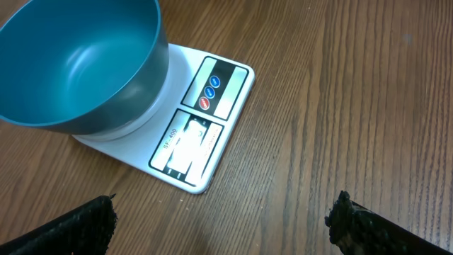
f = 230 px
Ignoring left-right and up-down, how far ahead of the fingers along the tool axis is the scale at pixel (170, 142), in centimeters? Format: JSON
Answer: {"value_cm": 13.5}
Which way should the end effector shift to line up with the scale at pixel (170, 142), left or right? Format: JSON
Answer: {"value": "left"}
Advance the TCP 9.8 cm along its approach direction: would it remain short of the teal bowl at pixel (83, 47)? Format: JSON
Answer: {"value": true}
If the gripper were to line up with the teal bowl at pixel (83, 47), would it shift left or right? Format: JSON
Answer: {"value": "left"}
